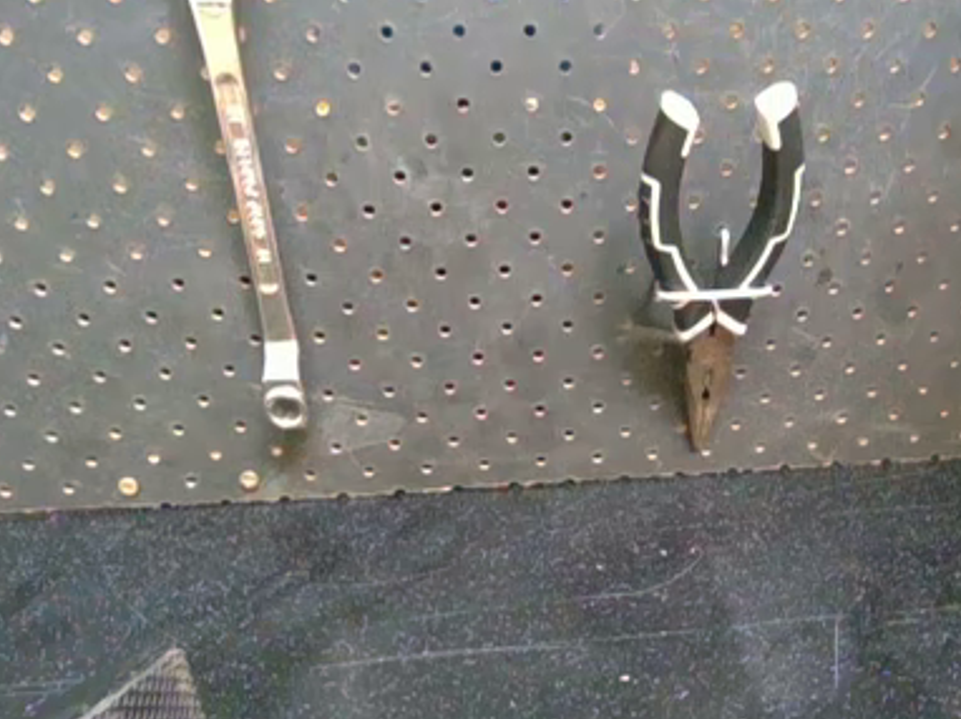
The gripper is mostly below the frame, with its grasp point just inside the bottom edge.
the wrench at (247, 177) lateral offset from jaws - Left 12.8 centimetres
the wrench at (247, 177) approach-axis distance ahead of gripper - 23.1 centimetres
